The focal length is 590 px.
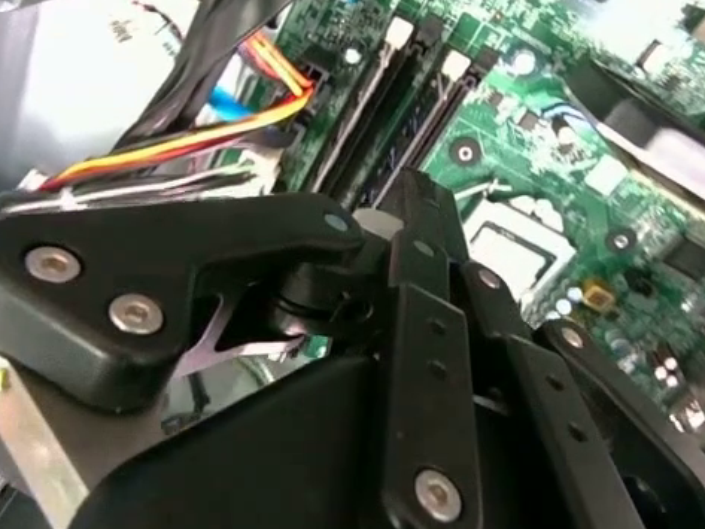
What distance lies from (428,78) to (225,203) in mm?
121

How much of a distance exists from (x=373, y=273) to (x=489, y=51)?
10.5 centimetres

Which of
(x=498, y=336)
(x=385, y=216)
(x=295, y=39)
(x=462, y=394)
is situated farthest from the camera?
(x=295, y=39)

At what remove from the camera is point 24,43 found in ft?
0.768

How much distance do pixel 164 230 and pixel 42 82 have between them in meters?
0.195

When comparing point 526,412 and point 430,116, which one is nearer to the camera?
point 526,412

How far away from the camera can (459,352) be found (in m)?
0.089

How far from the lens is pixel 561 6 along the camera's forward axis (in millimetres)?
191

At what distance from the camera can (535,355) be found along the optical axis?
0.099 m

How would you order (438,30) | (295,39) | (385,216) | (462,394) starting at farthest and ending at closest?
1. (295,39)
2. (438,30)
3. (385,216)
4. (462,394)

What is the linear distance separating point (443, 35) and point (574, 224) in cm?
9.3

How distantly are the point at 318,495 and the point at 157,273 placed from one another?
0.036 m

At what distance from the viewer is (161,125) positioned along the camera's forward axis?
172 millimetres

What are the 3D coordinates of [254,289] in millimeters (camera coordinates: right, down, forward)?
(-18, 5, 111)

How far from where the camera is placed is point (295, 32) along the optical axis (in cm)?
20.3

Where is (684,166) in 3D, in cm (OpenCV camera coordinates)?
(8.4, -2.5, 14.4)

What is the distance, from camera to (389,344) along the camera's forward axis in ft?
0.279

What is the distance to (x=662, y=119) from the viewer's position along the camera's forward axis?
0.462 feet

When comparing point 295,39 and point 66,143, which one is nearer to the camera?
point 295,39

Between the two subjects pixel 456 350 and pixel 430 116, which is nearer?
pixel 456 350

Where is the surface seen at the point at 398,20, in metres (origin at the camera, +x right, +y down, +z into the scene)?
(0.014, -0.076, 0.180)

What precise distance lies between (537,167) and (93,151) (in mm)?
186

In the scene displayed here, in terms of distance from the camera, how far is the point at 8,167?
0.868 ft
